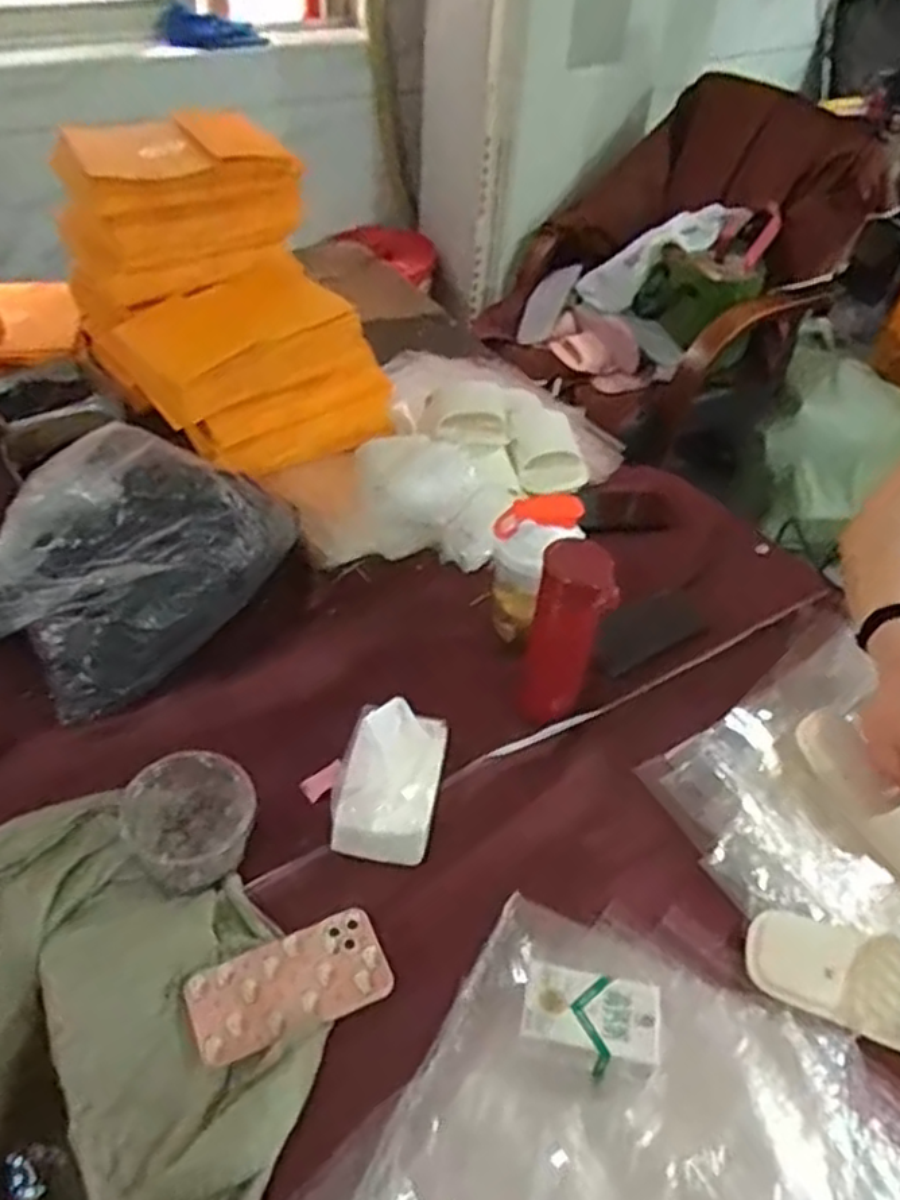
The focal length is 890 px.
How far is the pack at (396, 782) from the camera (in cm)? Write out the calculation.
Edge pixels: (402, 697), (367, 861)
Real size across the view ≈ 16.3 cm
Size in pixels = √((402 - 367)² + (861 - 697)²) = 168 px
Distance = focal length × real size / size in pixels = 890 × 16.3 / 168 = 86.4 cm
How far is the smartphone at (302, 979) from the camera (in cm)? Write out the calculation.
Edge pixels: (191, 1029), (383, 948)
Real size across the view ≈ 17.6 cm
Size in pixels = √((383 - 191)² + (1029 - 948)²) = 208 px
Distance = focal length × real size / size in pixels = 890 × 17.6 / 208 = 75.3 cm
